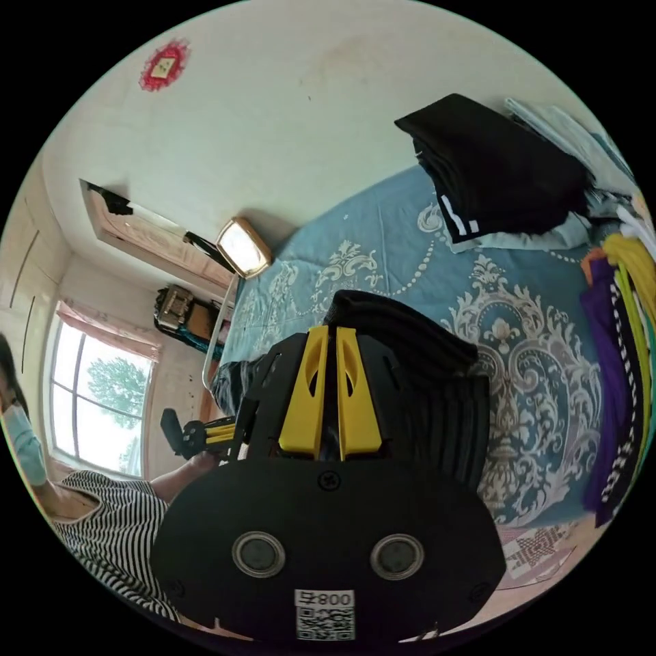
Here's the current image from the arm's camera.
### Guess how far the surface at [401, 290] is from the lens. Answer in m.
around 0.463 metres

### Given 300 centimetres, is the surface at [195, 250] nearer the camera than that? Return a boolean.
true

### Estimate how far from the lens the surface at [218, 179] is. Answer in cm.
around 72.4 centimetres

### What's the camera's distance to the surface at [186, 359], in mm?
around 2927 millimetres

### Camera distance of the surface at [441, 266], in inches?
around 15.7 inches

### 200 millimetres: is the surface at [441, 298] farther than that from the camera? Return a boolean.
true

